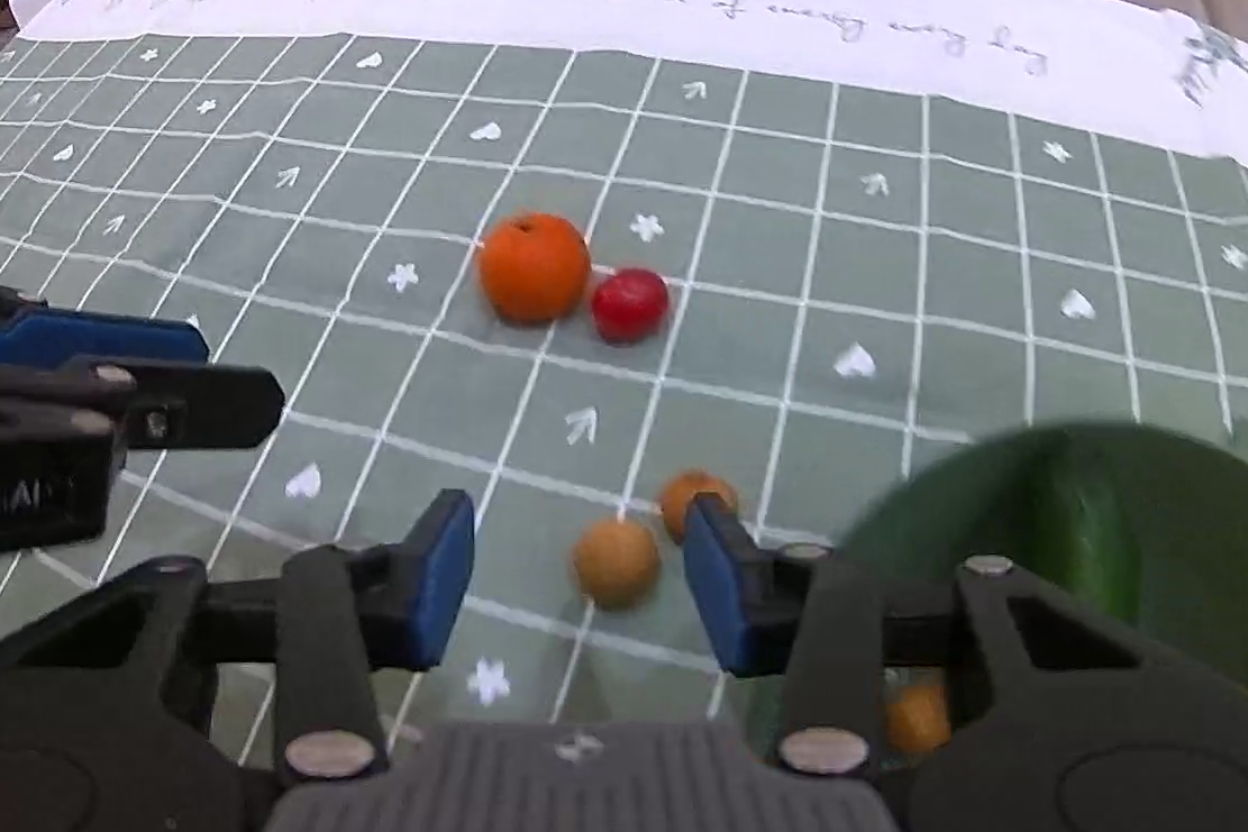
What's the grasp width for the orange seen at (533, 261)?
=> Close to 43 mm.
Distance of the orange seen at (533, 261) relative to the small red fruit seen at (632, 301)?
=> About 41 mm.
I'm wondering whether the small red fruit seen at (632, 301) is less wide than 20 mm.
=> No.
